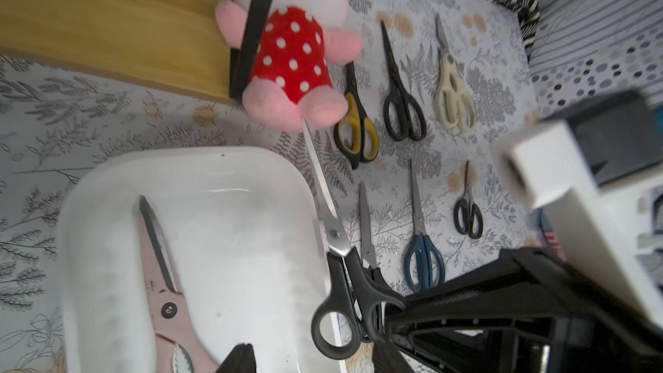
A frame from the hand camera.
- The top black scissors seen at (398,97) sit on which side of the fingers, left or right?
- Relative to the end effector, the top black scissors seen at (398,97) falls on the right.
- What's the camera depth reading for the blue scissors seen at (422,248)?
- From where the picture was taken, the blue scissors seen at (422,248) are about 34.1 cm away.
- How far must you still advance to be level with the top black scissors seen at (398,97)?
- The forward distance from the fingertips along the approach axis to the top black scissors seen at (398,97) is 33.1 cm.
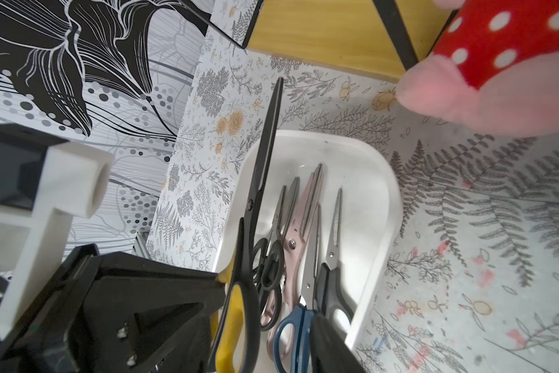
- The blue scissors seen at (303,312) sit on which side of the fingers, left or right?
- Relative to the end effector, the blue scissors seen at (303,312) falls on the right.
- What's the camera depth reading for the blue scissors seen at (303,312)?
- From where the picture was taken, the blue scissors seen at (303,312) are about 22.9 cm away.
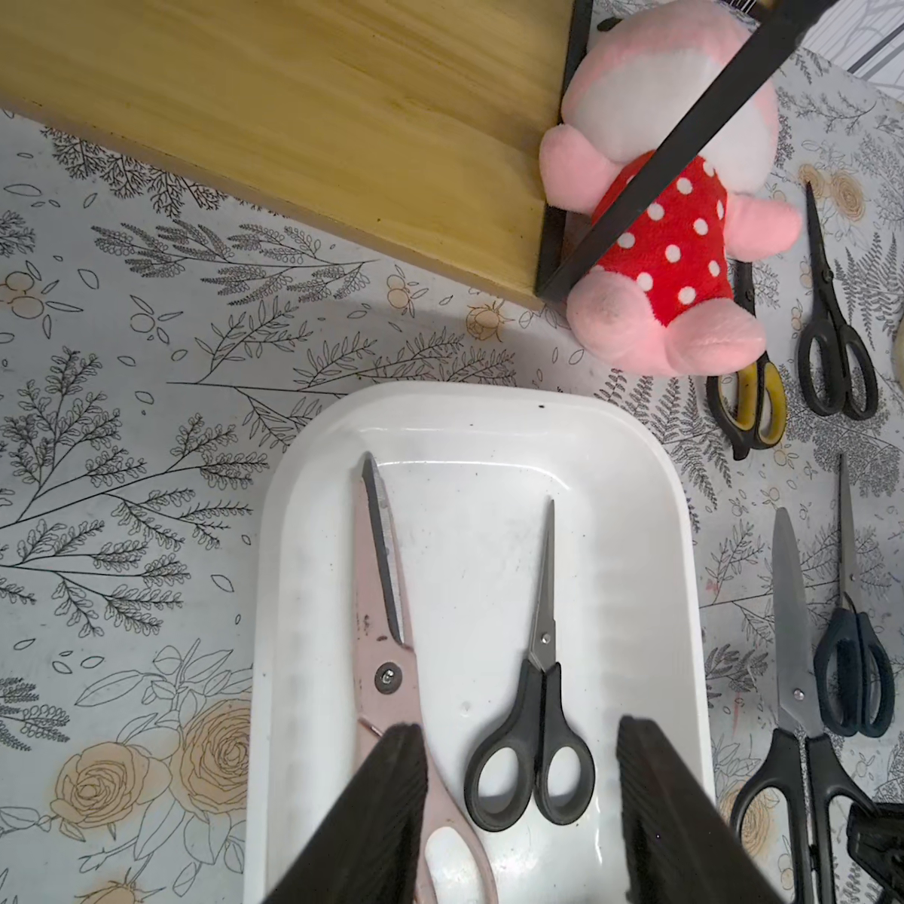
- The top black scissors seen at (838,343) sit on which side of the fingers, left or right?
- Relative to the end effector, the top black scissors seen at (838,343) falls on the right.
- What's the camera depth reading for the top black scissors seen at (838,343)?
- From where the picture was taken, the top black scissors seen at (838,343) are about 36.9 cm away.
